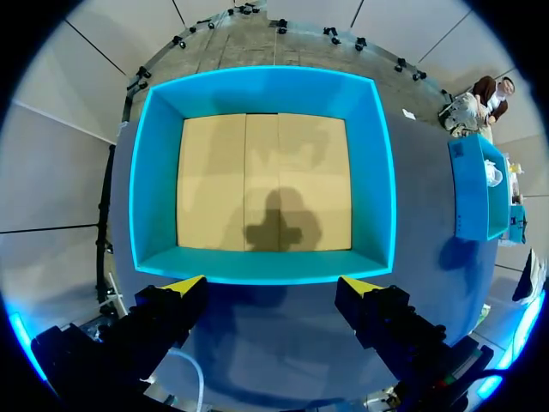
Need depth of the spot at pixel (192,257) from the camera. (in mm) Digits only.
279
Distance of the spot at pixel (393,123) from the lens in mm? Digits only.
346
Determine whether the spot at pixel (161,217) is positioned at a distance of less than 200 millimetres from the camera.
Nope
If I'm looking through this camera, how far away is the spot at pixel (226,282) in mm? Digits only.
203
